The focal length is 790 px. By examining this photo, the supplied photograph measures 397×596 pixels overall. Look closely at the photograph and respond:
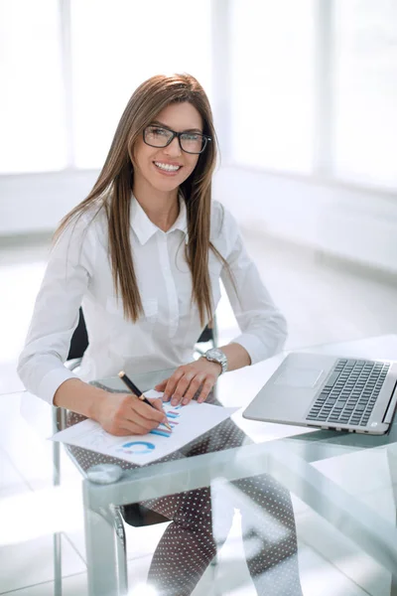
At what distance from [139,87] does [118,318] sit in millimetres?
534

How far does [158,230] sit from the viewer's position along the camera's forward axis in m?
1.89

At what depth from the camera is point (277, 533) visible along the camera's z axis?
1.19m

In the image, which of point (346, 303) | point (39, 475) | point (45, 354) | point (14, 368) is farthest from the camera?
point (346, 303)

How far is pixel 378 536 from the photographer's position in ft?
4.17

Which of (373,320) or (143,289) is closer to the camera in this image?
(143,289)

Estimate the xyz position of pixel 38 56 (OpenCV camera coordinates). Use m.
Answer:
(-1.02, -1.55, 5.03)

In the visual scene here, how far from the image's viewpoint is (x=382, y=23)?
4.84m

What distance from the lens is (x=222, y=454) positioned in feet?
4.28

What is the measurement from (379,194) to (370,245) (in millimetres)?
328

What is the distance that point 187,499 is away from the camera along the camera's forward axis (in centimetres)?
121

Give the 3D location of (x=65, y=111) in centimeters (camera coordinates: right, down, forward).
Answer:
(-85, -119, 503)

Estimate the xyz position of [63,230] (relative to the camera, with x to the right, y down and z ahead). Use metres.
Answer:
(-0.31, -0.15, 1.80)

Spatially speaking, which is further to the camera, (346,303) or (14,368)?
(346,303)

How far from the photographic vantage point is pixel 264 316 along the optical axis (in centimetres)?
198

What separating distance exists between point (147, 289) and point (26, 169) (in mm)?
3671

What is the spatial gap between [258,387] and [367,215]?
3561 millimetres

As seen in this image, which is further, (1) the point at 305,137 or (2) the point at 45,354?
(1) the point at 305,137

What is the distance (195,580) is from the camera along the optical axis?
1.10 meters

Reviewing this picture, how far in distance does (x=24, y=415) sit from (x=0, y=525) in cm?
36

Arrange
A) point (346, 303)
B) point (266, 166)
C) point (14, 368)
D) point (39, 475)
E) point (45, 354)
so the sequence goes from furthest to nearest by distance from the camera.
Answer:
point (266, 166), point (346, 303), point (14, 368), point (45, 354), point (39, 475)

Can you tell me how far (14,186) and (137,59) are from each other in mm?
1217

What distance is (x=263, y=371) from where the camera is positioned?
1.74 m
